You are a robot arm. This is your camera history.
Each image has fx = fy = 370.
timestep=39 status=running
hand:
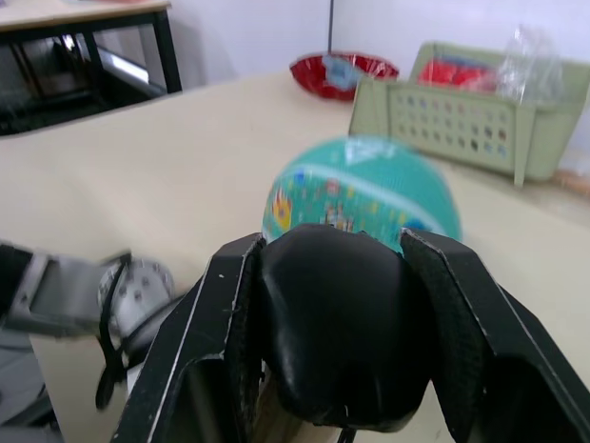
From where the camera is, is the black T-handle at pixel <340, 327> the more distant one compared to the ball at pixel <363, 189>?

No.

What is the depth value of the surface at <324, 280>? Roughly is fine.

Roughly 71 millimeters.

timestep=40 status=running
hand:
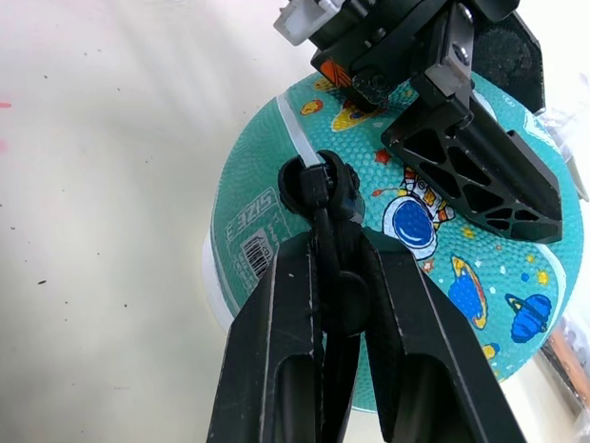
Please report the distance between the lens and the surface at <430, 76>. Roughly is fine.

Roughly 100 millimeters.

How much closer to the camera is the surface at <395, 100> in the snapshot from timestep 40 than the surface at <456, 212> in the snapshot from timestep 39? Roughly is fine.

166 millimeters.

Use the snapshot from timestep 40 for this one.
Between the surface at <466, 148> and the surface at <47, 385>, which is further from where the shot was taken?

The surface at <47, 385>.

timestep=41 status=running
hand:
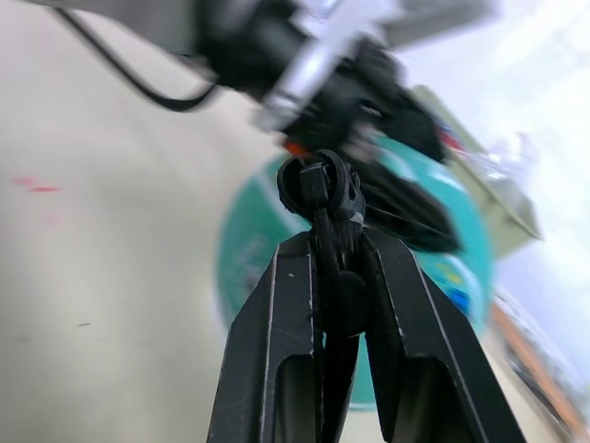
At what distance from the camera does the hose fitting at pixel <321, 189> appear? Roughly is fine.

Roughly 93 millimeters.

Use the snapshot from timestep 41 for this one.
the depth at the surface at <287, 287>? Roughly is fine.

Roughly 69 millimeters.

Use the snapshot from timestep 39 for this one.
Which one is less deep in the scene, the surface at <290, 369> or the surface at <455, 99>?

The surface at <290, 369>.

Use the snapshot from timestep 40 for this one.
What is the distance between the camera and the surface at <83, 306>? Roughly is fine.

Roughly 168 millimeters.

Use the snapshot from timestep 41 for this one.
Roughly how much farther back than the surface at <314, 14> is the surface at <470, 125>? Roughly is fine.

Roughly 581 millimeters.

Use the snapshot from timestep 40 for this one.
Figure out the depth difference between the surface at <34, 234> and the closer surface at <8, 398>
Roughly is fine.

Roughly 27 millimeters.

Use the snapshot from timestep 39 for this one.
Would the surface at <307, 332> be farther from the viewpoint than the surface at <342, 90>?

No.

